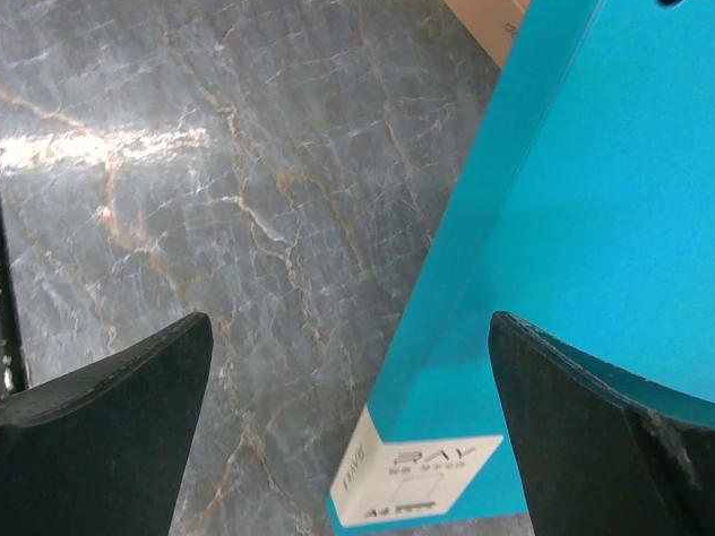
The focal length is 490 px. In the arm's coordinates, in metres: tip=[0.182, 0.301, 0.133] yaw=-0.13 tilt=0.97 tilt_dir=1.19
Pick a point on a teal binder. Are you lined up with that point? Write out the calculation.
Teal binder: at (638, 224)
Spot straight below the gripper: (275, 305)
Error right in the image ~ 0.081 m
Error up in the image ~ 0.029 m
Image right, in the arm's axes = (cos(yaw), sin(yaw)) = (cos(-0.13), sin(-0.13)) = (0.992, -0.130)
Image up, in the arm's axes = (-sin(yaw), cos(yaw)) = (0.130, 0.992)
Move = error right * image right + error up * image up = 0.081 * (0.992, -0.130) + 0.029 * (0.130, 0.992) = (0.084, 0.018) m
Target = tip + move = (0.182, 0.301) + (0.084, 0.018) = (0.266, 0.319) m
Length of the move = sqrt(0.084**2 + 0.018**2) = 0.086 m
Lined up (within 0.02 m)? 0.086 >= 0.02, so no
